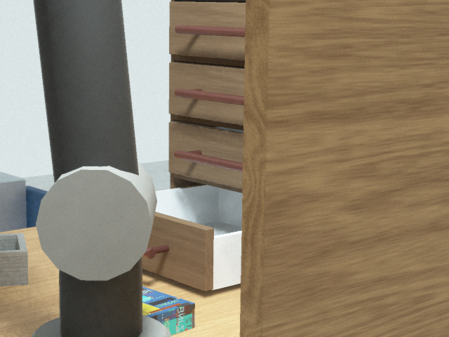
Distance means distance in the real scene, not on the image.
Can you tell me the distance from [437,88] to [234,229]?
70.9 centimetres

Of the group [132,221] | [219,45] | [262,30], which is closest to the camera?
[262,30]

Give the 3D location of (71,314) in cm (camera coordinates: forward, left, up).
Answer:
(80.7, 12.8, -12.2)

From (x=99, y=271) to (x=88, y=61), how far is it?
169mm

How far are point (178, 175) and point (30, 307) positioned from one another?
364mm

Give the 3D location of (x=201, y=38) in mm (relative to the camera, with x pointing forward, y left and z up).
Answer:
(1236, 29, 167)

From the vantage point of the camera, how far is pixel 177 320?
93.9cm

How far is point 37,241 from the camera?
1.288m

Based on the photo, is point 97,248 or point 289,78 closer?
point 289,78

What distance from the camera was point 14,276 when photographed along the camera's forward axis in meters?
1.089

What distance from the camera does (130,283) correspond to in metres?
0.810

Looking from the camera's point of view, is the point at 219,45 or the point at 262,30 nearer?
the point at 262,30

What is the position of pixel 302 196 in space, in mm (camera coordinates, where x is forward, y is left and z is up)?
(575, -46, -17)

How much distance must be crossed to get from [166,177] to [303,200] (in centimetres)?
568.2

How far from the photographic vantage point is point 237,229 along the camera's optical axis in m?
1.327

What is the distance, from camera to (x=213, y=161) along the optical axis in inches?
46.80

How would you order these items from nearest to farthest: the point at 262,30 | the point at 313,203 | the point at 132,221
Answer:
the point at 262,30
the point at 313,203
the point at 132,221

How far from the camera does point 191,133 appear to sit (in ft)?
4.170

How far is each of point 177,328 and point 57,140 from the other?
0.254m

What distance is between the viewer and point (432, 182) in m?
0.659

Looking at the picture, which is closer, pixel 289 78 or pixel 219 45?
pixel 289 78

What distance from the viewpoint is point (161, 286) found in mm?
1095

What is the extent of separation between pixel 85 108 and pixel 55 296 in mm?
346
